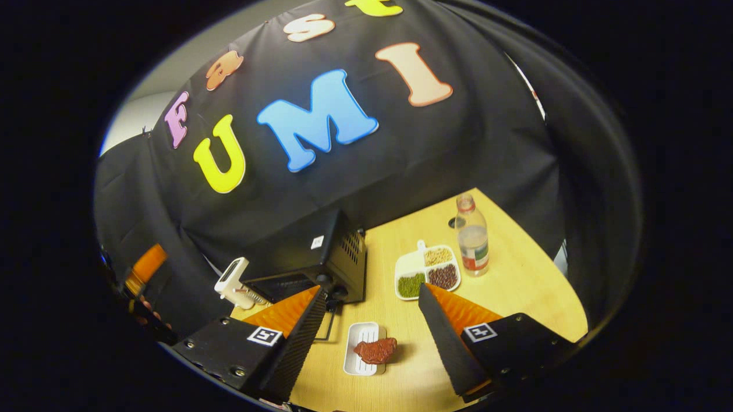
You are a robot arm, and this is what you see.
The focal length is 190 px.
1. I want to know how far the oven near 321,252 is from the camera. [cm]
37.1cm
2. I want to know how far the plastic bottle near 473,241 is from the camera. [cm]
28.2cm
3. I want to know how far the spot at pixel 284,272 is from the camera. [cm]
36.4cm
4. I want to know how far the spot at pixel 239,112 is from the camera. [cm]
48.0cm
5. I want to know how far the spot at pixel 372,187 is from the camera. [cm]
61.7cm
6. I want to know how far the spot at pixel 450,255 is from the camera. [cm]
40.4cm
